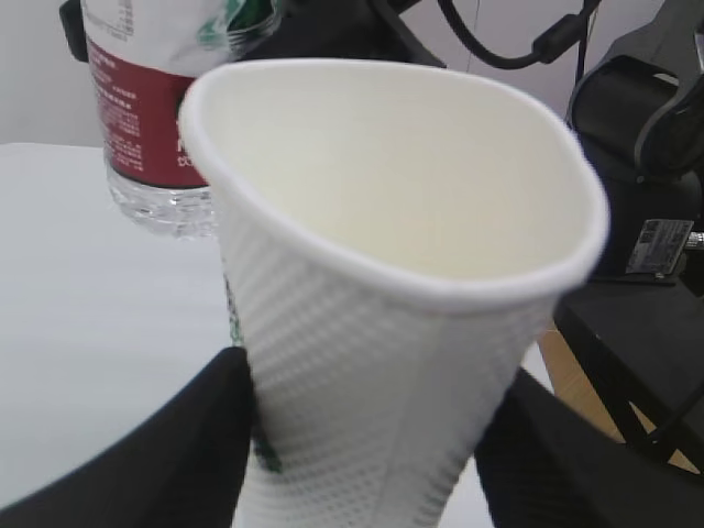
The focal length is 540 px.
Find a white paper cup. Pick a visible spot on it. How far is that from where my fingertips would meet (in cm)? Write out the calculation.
Where the fingertips would meet: pixel (362, 388), depth ≈ 12.0 cm
White paper cup: pixel (394, 296), depth ≈ 6.5 cm
Ahead = object depth - fingertip depth = 6.5 - 12.0 = -5.5 cm
Right of the fingertips ≈ 0.3 cm
Down from the fingertips ≈ -2.6 cm
Straight-line distance = √(ahead² + right² + down²) = √((-5.5)² + 0.3² + (-2.6)²) = 6.1 cm
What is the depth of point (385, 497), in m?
0.10
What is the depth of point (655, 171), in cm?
38.7
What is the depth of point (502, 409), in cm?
9.7
